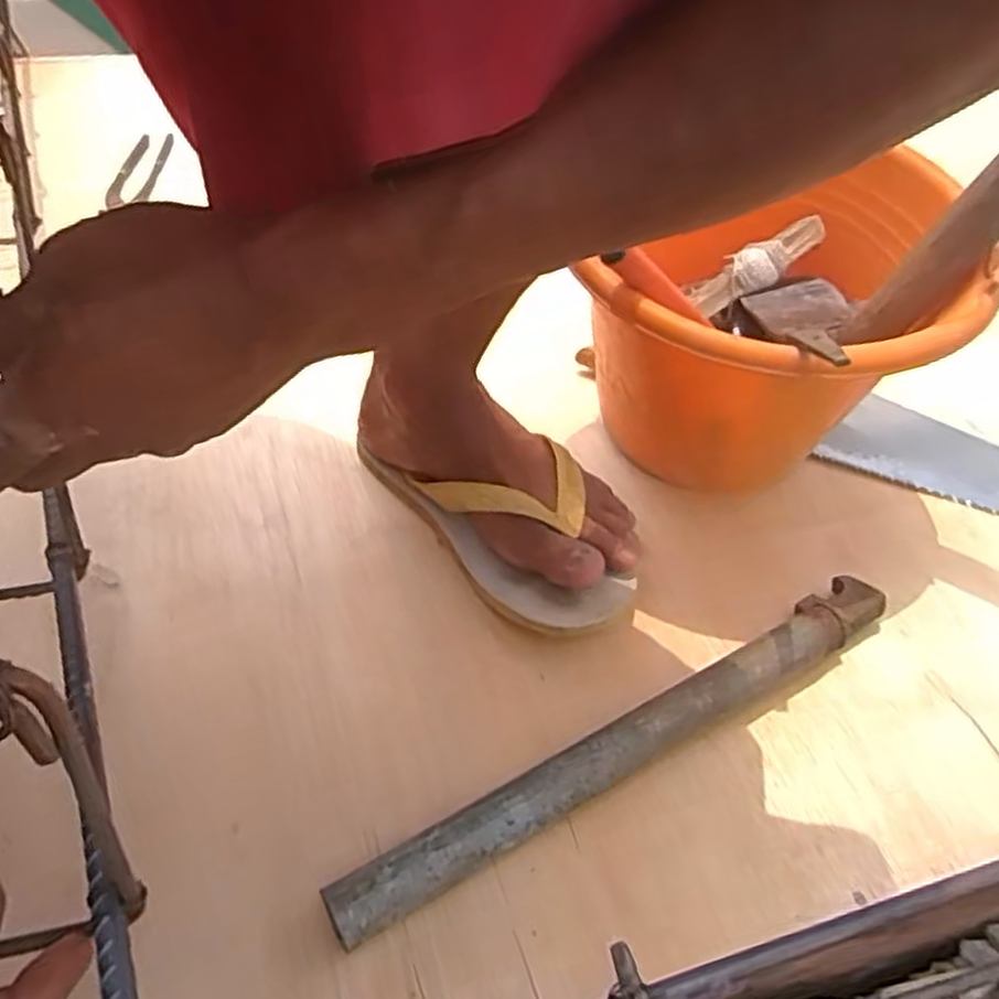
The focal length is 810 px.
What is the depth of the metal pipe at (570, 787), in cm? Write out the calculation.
Edge pixels: (331, 924), (877, 593)
True size ~ 31.8 cm
Size in the image = sqrt((877 - 331)**2 + (924 - 593)**2) = 638 px
Distance = focal length * true size / size in the image = 810 * 31.8 / 638 = 40.4 cm
